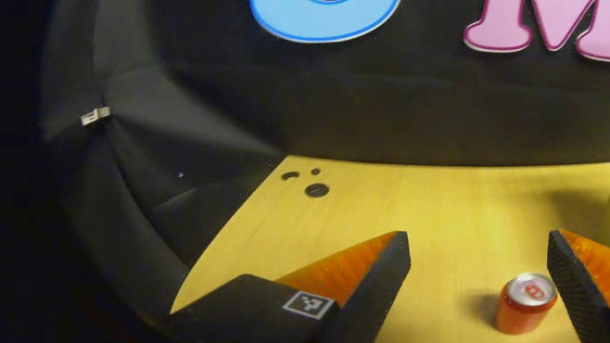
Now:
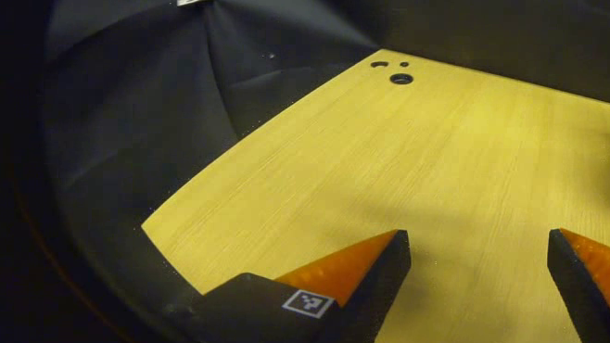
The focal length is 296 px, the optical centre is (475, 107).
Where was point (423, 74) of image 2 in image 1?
[337, 181]
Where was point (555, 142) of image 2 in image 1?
[493, 229]
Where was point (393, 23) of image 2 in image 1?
[293, 129]
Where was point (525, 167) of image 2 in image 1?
[472, 266]
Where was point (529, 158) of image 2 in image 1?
[474, 255]
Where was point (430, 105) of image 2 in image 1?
[355, 213]
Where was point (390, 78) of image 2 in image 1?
[306, 190]
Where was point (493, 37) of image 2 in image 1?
[399, 132]
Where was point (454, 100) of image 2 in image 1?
[377, 206]
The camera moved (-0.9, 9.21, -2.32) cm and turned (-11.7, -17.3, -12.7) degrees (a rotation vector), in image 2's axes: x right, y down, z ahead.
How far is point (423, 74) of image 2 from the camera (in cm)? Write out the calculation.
Match in image 1: (337, 181)
Lens distortion: too large to triangulate
Estimated depth: about 71.1 cm
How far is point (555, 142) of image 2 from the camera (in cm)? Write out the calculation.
Match in image 1: (493, 229)
Lens distortion: too large to triangulate
Estimated depth: about 53.8 cm
